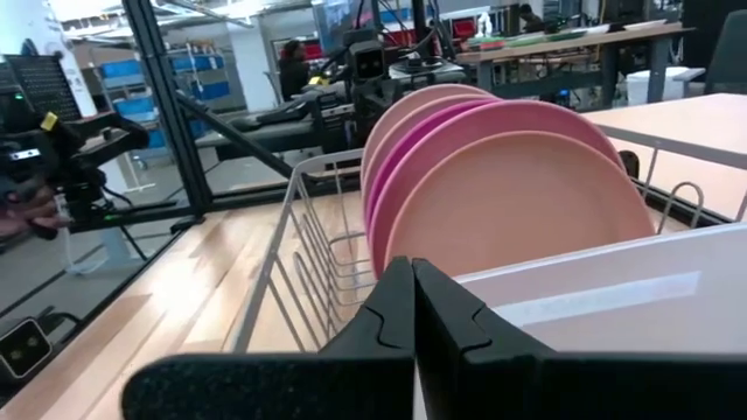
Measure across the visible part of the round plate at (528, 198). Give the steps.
True span ≈ 16.2 cm
Opposite edges: (395, 222), (623, 174)
Apparent span = √((623 - 395)² + (222 - 174)²) = 233 px
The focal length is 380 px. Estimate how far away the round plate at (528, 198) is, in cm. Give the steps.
Depth = focal length · true span / apparent span = 380 · 16.2 / 233 = 26.4 cm
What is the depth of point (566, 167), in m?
0.261
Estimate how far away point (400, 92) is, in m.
0.569
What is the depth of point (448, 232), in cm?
26.3
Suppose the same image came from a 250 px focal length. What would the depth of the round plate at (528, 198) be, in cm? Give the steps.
Depth = focal length · true span / apparent span = 250 · 16.2 / 233 = 17.4 cm
